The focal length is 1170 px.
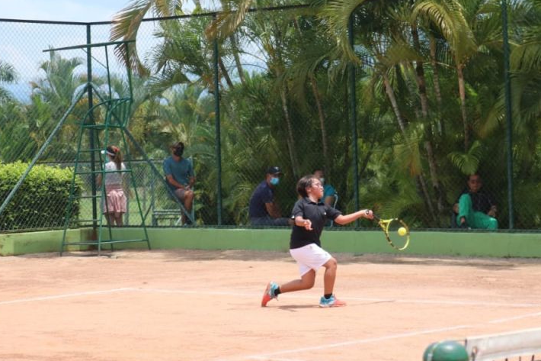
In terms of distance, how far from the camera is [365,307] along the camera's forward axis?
11.0 m

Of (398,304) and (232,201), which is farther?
(232,201)

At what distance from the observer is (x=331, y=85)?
58.2 feet

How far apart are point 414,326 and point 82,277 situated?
657 cm

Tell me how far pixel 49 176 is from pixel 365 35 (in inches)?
224

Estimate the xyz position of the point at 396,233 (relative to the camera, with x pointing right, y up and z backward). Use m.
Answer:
(1.82, -0.77, -16.90)

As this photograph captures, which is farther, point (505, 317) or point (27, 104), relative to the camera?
point (27, 104)

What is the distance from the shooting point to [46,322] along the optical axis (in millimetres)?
10545

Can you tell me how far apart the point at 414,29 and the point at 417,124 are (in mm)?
1341

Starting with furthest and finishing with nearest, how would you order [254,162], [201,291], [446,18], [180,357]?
[254,162], [446,18], [201,291], [180,357]

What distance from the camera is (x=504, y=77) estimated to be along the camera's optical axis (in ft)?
53.4

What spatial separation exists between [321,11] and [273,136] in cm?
275

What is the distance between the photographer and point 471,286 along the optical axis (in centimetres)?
1270

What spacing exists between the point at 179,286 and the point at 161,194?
694 cm

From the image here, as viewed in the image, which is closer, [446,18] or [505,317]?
[505,317]

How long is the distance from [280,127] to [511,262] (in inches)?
201

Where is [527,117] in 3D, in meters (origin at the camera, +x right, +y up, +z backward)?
(3.47, 0.85, -15.75)

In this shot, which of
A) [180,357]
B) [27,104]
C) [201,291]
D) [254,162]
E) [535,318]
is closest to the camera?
[180,357]

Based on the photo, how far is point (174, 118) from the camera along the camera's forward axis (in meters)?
37.2

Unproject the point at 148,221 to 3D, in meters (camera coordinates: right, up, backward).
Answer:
(-2.18, -0.74, -21.16)

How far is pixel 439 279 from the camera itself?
13505 mm

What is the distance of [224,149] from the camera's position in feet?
65.5

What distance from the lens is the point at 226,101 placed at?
19.3 m
